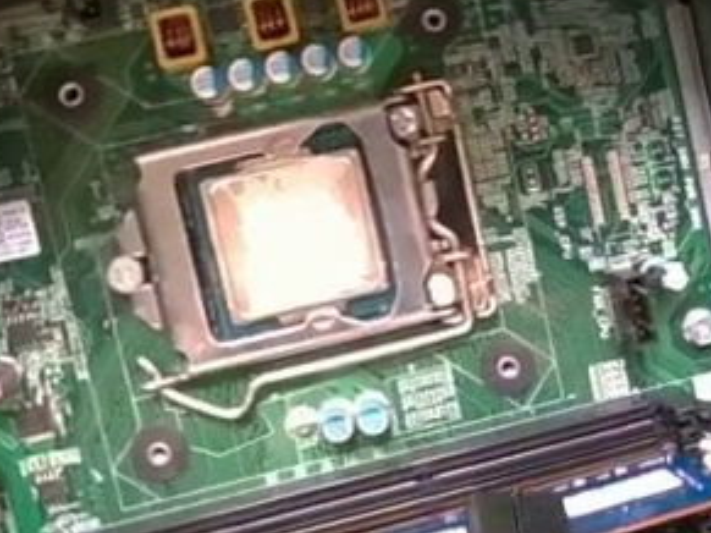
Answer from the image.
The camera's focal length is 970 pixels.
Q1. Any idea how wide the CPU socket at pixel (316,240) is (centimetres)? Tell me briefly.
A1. To fit around the CPU socket at pixel (316,240), the fingers should spread 5.1cm.

